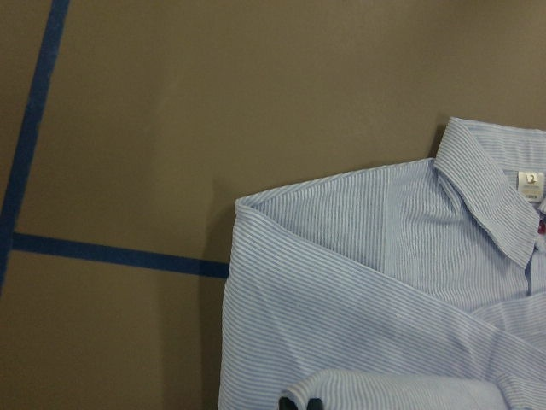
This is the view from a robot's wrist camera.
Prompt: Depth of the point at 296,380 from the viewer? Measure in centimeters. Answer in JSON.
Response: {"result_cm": 25.2}

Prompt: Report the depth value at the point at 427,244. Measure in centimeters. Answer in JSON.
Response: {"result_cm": 29.8}

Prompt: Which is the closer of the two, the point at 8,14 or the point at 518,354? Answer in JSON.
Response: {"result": "point at 8,14"}

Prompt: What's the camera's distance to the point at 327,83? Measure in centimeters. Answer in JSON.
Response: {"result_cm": 29.0}

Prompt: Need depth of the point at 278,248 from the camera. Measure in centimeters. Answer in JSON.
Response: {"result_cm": 24.6}

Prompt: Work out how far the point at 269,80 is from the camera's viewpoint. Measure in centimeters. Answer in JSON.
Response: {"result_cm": 27.9}

